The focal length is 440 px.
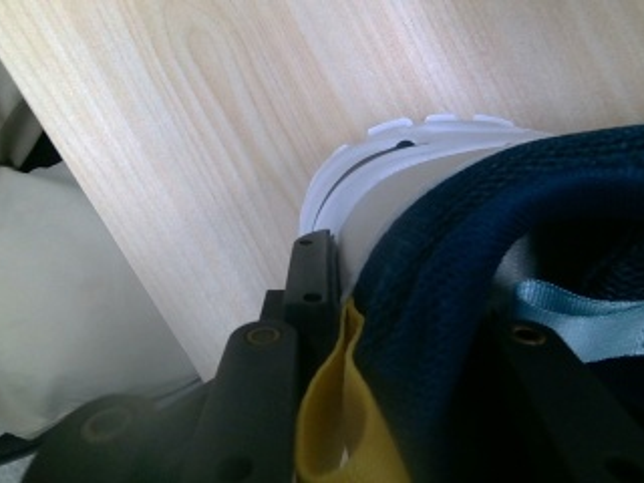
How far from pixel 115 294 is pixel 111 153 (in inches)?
5.31

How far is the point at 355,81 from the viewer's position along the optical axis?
154 mm

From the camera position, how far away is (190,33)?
0.159 meters

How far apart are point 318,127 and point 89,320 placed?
0.213 meters

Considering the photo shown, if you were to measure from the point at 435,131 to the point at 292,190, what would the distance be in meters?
0.056

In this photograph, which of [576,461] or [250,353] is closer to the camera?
[576,461]

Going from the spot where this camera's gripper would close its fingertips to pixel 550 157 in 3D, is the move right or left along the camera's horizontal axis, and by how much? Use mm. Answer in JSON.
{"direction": "right", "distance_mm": 30}

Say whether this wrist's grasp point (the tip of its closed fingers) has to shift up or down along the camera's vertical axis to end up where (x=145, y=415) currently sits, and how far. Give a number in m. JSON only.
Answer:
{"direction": "down", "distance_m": 0.018}

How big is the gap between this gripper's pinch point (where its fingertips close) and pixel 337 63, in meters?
0.080

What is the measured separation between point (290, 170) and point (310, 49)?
4.3cm

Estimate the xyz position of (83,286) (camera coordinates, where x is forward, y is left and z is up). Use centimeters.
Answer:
(28.0, 15.2, -2.9)

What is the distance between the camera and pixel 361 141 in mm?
157

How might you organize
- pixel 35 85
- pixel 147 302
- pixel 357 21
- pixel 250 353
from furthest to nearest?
pixel 147 302
pixel 35 85
pixel 357 21
pixel 250 353

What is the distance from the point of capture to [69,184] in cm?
30.9

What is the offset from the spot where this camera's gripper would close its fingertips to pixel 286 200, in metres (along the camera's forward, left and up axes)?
(0.055, 0.024, 0.022)

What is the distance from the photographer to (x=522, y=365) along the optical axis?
0.064 meters

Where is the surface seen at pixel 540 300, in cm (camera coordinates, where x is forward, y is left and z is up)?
(9.5, -4.8, -1.3)

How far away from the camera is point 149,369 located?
304 millimetres

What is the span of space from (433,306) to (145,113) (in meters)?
0.142

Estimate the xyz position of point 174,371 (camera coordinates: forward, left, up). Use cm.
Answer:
(30.9, 10.4, -9.2)

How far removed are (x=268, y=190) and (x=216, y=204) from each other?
2.2 cm

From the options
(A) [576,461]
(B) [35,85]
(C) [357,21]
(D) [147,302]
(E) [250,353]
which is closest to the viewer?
(A) [576,461]

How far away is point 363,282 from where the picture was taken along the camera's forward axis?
0.277ft

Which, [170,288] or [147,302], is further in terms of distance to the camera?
[147,302]

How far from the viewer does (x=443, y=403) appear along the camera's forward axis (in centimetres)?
7.0

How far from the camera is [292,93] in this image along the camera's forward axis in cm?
15.8

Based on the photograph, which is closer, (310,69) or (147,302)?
(310,69)
